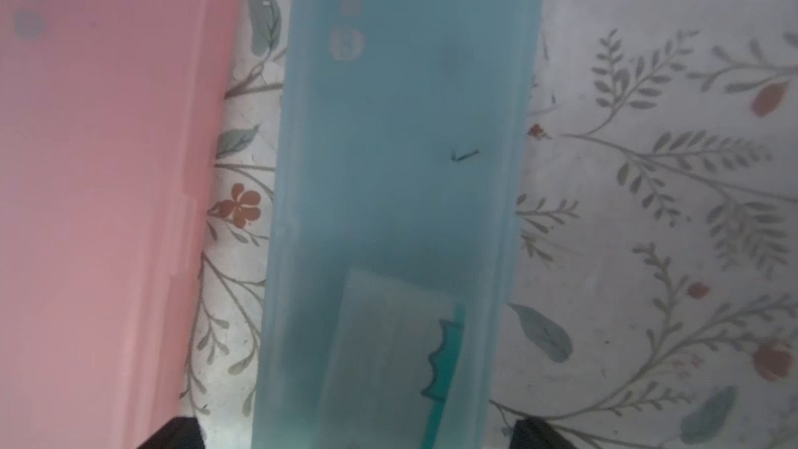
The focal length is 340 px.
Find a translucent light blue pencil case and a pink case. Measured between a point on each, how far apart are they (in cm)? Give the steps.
Translucent light blue pencil case: pixel (415, 31), depth ≈ 12.0 cm
Pink case: pixel (115, 31), depth ≈ 12.9 cm
Gap in the image plane ≈ 11.3 cm
Depth gap = 12.9 - 12.0 = 0.9 cm
Total distance = √(gap in the image plane² + depth gap²) = √(11.3² + 0.9²) = 11.3 cm
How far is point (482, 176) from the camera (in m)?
0.121
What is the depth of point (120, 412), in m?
0.135
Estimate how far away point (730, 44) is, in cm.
11.2
